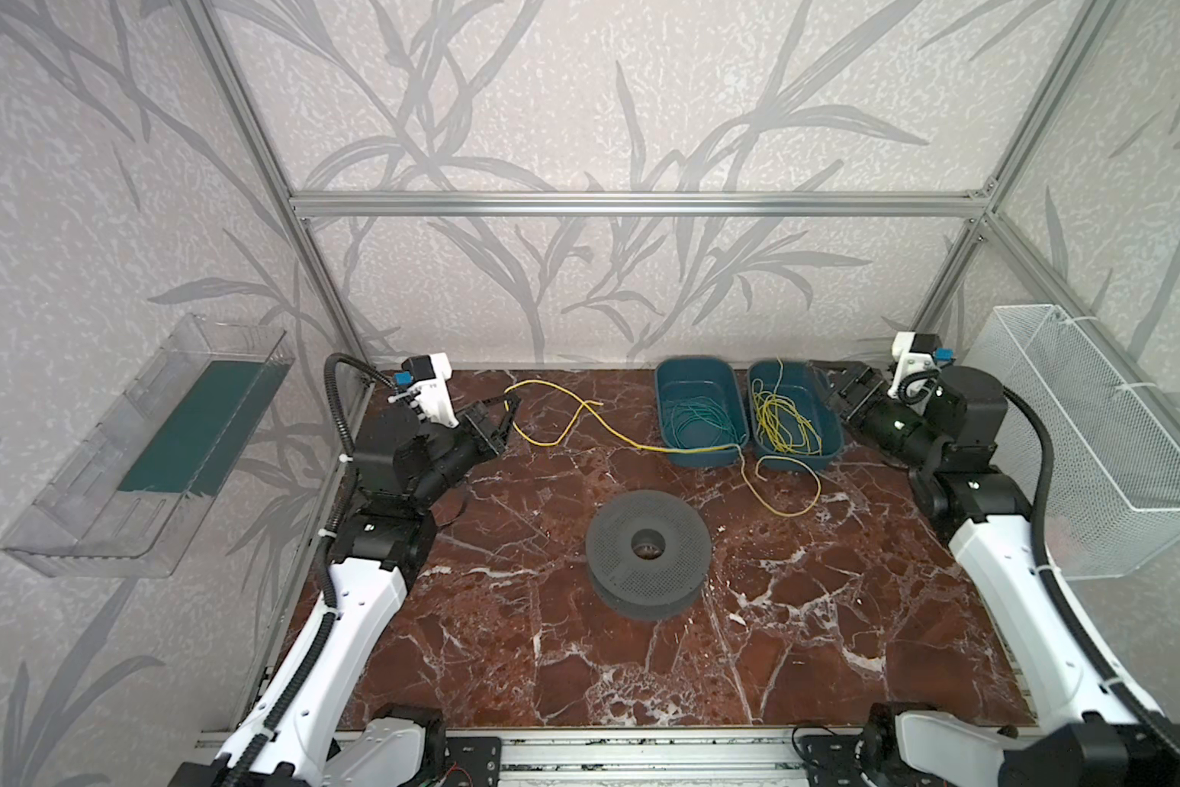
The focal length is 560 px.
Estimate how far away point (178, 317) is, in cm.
74.8
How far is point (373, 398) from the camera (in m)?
1.19
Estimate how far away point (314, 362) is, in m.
1.09
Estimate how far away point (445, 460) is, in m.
0.62
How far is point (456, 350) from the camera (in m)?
1.25
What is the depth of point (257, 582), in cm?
91.2
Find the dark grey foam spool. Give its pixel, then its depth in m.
(658, 566), 0.873 m
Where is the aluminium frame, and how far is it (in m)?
(348, 324), 1.157 m
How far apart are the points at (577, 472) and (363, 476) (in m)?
0.55
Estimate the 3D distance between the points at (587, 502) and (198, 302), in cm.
66.5
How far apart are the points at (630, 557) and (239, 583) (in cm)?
60.5
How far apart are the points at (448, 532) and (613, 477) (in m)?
0.31
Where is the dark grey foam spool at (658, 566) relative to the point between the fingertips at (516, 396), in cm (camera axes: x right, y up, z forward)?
19.7, -25.8, 14.4
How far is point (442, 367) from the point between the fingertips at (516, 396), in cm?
10.7
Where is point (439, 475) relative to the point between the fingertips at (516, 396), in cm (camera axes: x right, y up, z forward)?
-6.7, -9.0, -11.1
